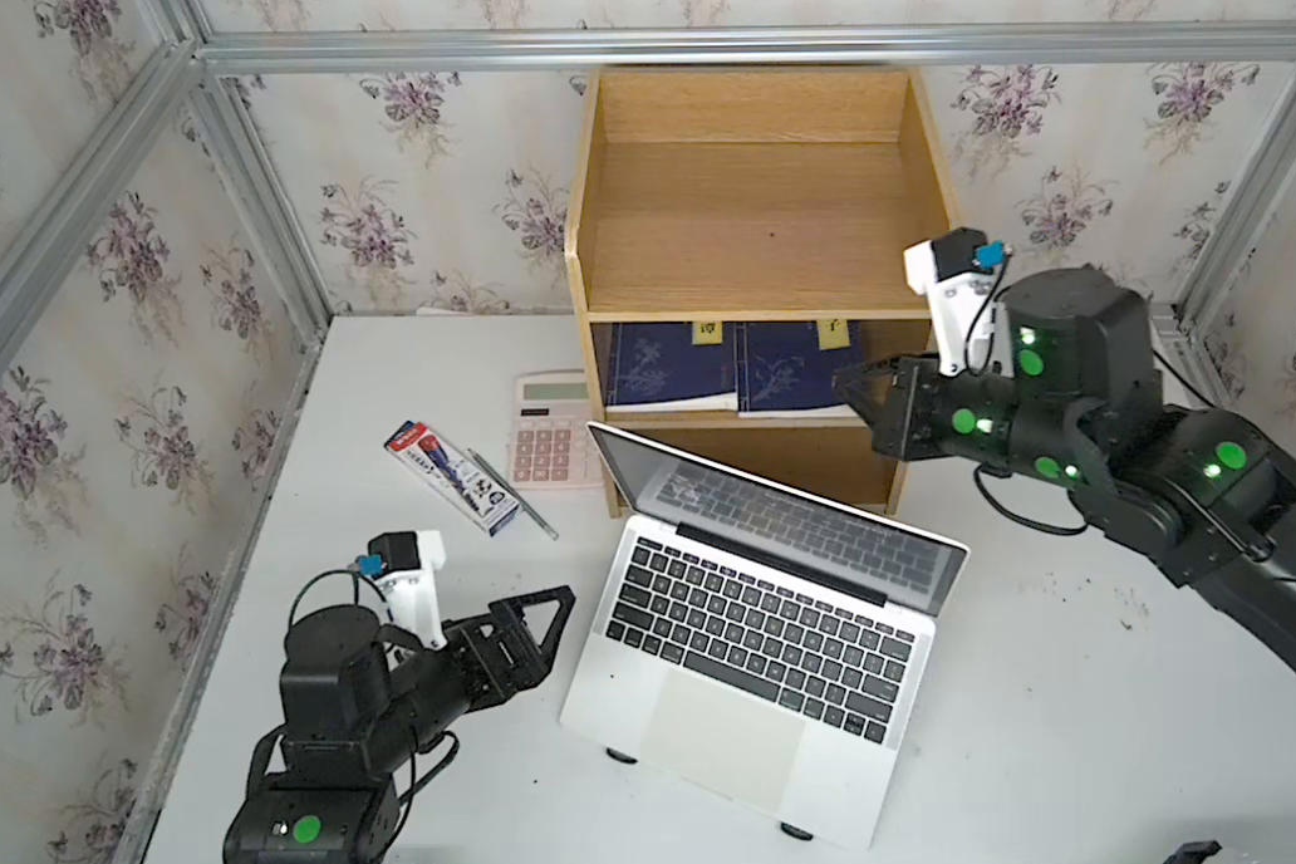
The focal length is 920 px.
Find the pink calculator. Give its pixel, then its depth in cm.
(556, 442), 106.9 cm
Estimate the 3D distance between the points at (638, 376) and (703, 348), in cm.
7.5
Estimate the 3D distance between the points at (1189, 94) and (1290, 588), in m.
0.801
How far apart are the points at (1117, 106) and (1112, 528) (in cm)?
74.9
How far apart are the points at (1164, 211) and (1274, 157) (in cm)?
13.2
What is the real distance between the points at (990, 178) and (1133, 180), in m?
0.180
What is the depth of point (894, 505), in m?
1.016
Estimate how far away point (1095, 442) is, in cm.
48.1
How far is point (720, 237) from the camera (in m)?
0.849
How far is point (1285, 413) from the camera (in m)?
1.103
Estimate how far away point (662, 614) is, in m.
0.866
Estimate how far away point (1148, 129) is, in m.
1.083
